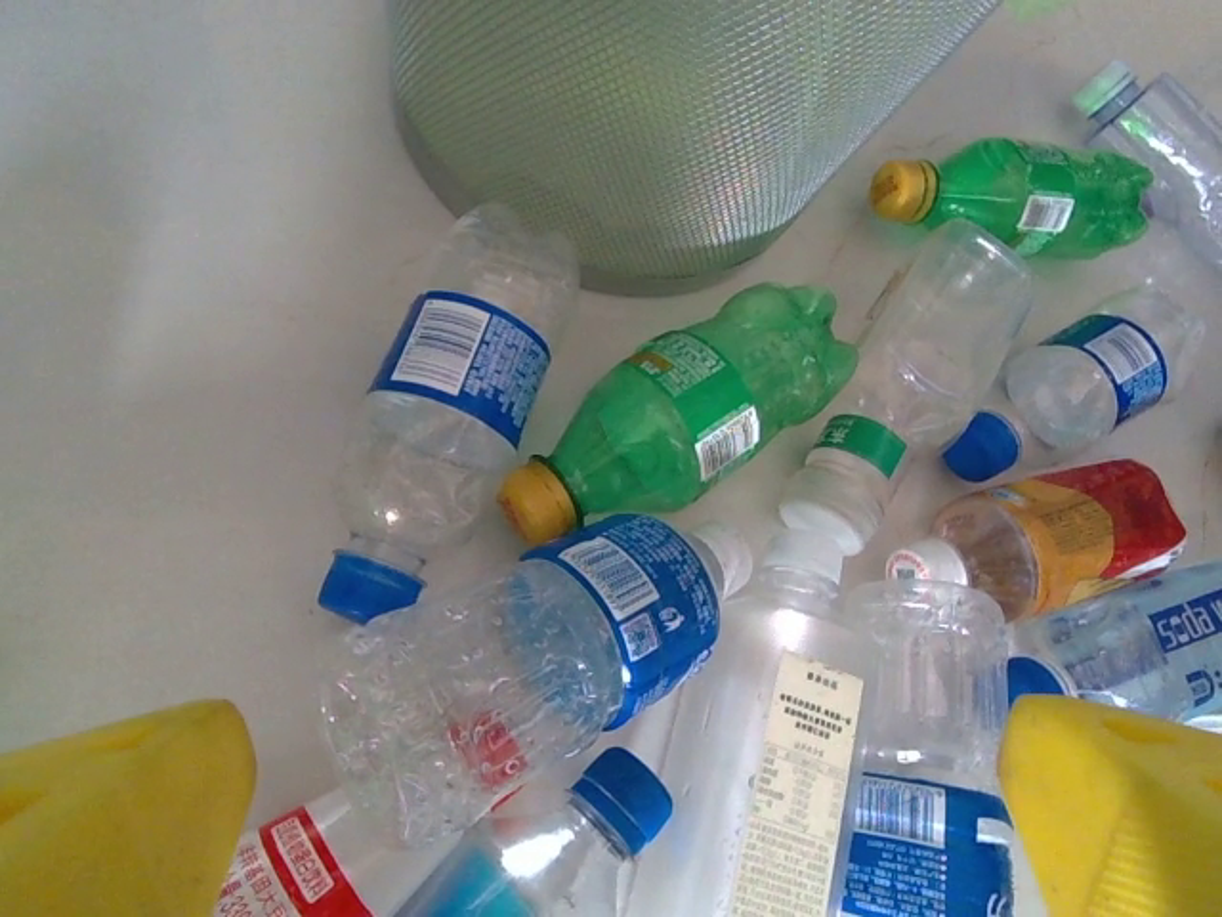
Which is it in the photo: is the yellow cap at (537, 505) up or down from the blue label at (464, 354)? Down
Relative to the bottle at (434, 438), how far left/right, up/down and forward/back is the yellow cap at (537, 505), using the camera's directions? 3.2 centimeters to the right; 2.3 centimeters down; 1.4 centimeters forward
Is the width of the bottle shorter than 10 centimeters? Yep
